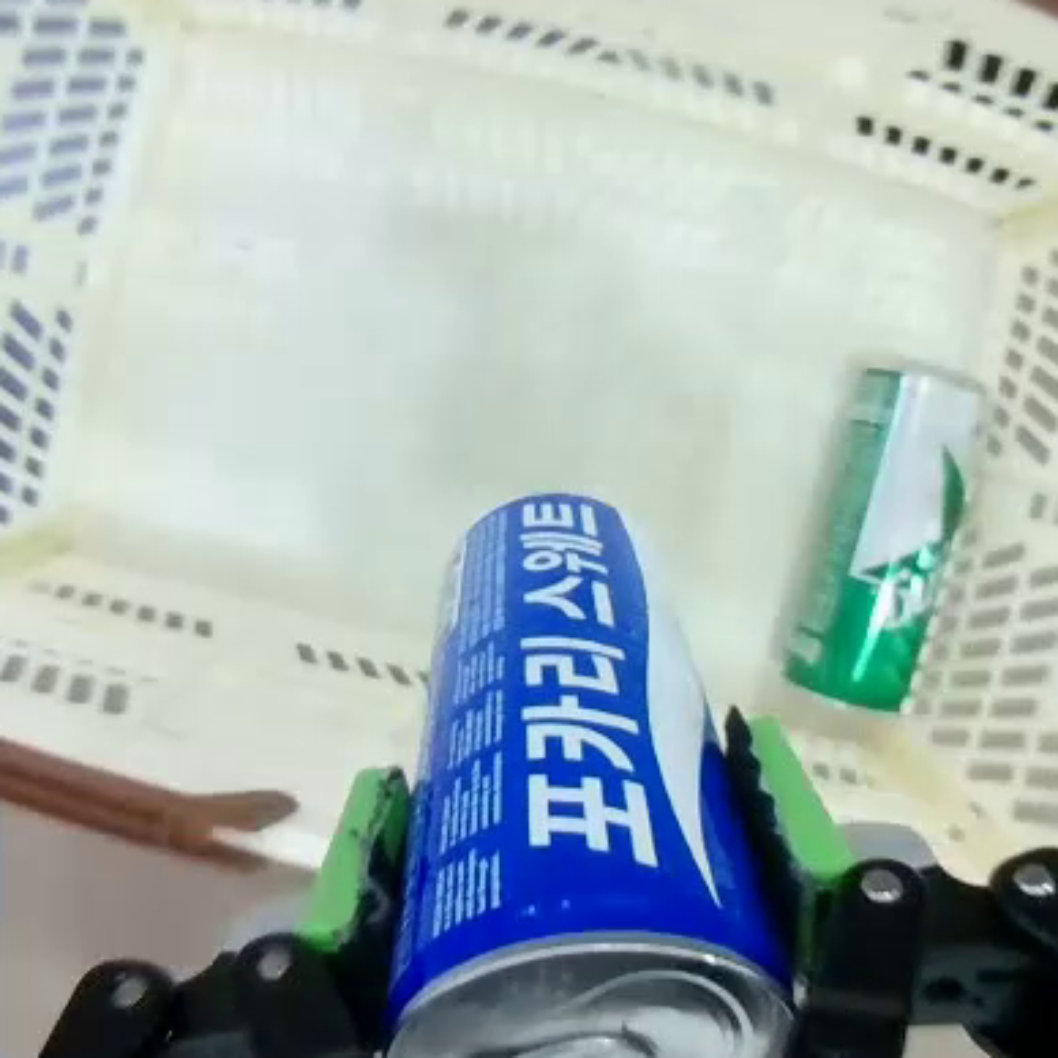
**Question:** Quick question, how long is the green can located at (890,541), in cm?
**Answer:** 13.1 cm.

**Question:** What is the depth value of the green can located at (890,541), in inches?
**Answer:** 13.8 in.

